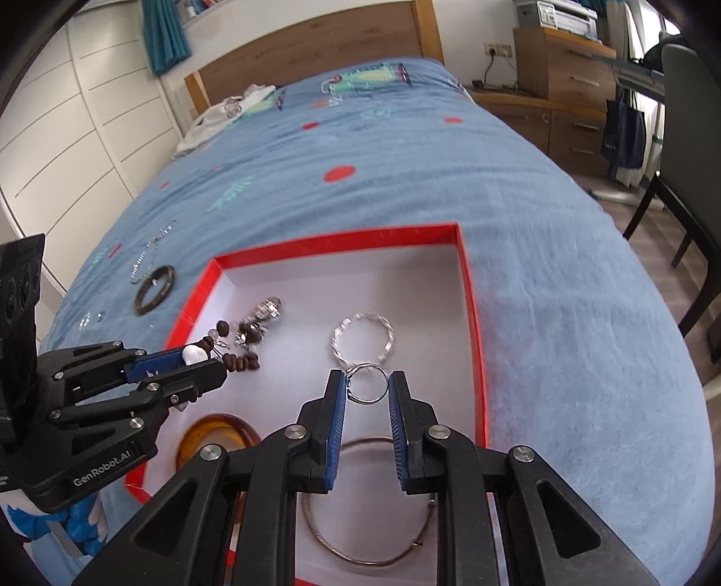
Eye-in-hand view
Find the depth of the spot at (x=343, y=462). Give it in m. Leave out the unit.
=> 0.130
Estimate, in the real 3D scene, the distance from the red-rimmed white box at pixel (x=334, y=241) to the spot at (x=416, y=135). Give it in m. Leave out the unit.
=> 0.344
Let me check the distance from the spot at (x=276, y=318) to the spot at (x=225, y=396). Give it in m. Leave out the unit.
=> 0.070
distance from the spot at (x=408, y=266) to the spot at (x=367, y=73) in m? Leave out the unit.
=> 1.177
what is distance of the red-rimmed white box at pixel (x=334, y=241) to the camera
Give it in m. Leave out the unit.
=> 0.190
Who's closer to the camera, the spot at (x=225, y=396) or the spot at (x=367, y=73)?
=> spot at (x=225, y=396)
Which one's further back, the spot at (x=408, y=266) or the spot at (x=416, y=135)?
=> spot at (x=416, y=135)
